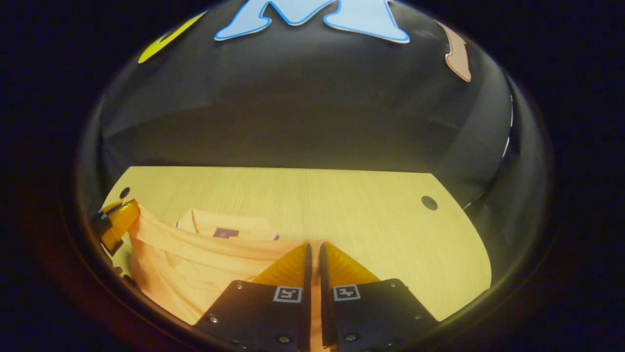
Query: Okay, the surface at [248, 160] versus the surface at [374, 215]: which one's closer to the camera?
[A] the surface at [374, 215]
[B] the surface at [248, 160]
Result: A
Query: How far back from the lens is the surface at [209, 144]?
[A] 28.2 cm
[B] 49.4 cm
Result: A
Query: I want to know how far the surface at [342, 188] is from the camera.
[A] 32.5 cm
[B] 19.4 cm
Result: A
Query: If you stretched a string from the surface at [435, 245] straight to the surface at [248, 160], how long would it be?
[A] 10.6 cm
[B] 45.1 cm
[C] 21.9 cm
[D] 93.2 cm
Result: B
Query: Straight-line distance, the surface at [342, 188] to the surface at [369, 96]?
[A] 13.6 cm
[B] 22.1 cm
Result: B
